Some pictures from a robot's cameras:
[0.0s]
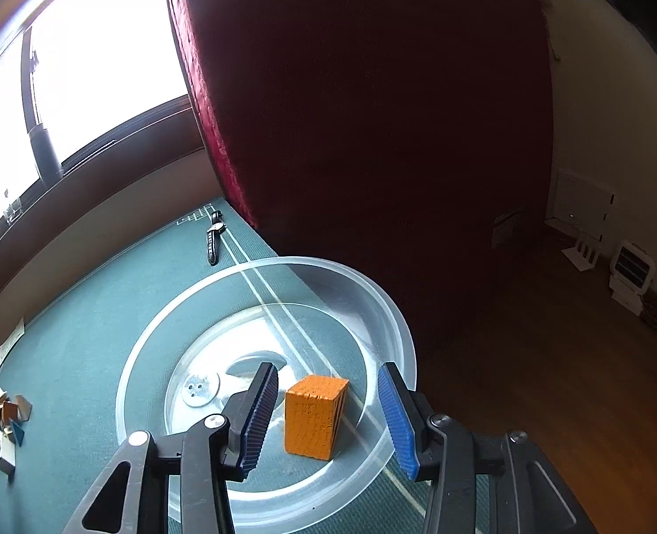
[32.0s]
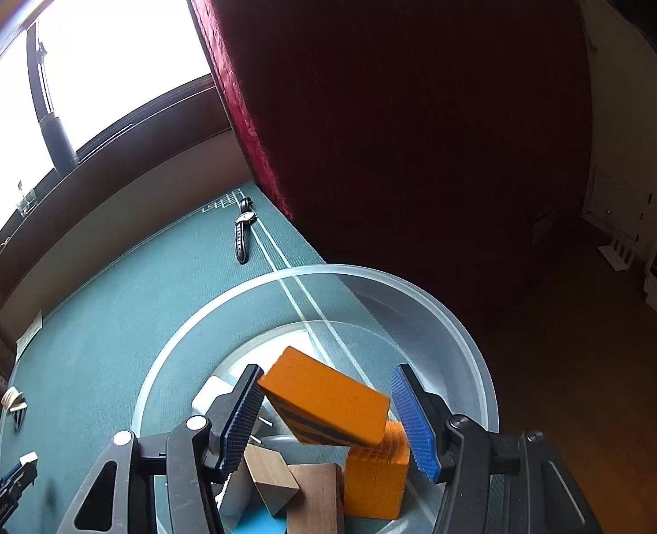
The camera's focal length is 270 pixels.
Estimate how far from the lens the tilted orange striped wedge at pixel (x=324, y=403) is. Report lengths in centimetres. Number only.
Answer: 9.0
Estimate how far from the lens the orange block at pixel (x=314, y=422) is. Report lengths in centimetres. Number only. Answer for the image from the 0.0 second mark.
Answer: 13.7
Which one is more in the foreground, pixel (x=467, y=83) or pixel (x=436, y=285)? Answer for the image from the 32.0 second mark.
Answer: pixel (x=467, y=83)
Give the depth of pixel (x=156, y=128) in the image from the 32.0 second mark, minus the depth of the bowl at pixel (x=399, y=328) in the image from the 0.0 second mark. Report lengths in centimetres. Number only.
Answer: 27.7
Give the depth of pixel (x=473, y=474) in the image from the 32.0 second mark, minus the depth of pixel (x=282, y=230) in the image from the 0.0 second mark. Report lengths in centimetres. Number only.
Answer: -40.9
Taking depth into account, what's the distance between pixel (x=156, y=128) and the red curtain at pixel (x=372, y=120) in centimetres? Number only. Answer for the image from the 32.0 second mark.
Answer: 44.7
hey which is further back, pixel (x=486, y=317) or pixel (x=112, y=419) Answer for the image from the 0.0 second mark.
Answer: pixel (x=486, y=317)
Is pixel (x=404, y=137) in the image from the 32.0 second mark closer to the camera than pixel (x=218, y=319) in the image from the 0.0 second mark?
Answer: no
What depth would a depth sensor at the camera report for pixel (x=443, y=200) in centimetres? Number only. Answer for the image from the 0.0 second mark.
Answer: 64.1
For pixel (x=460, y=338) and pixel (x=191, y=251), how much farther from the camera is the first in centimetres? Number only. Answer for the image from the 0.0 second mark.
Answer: 55.4
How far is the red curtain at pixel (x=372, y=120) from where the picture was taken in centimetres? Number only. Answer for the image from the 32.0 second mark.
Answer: 36.1
